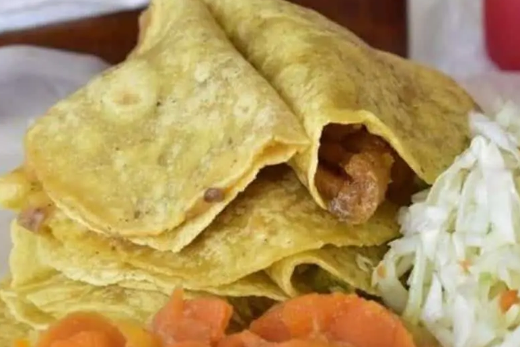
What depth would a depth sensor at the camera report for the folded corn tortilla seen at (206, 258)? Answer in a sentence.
The distance between the lens and the folded corn tortilla seen at (206, 258) is 42 centimeters.
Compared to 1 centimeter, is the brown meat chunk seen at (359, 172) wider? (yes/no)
Yes
